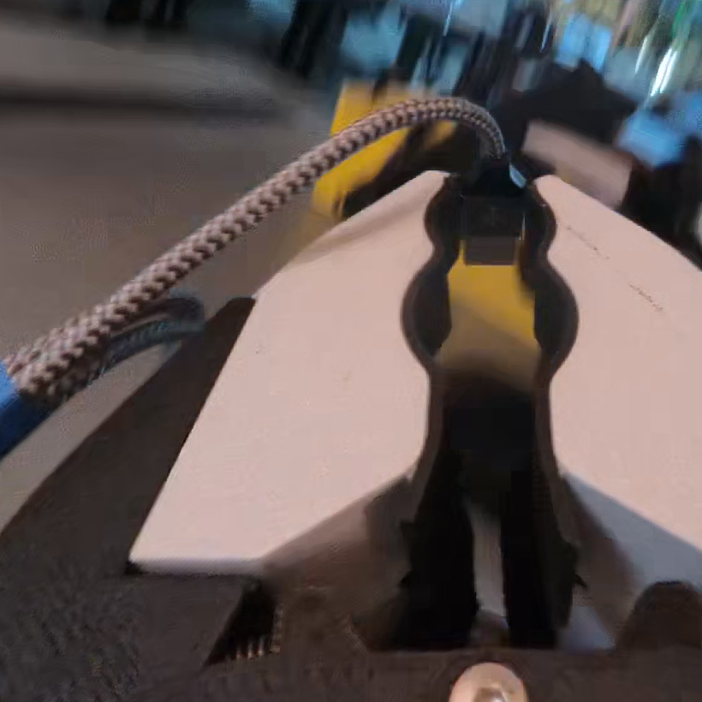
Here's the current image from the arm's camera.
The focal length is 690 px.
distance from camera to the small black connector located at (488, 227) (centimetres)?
I'd estimate 13 centimetres.
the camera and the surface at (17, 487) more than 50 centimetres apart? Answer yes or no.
no
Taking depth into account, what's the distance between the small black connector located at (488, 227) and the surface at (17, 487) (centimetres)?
About 22 centimetres apart.
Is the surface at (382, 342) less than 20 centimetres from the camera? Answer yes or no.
yes
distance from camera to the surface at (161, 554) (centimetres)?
Maybe 7 centimetres.
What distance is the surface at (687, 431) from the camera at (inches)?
Close to 3 inches.
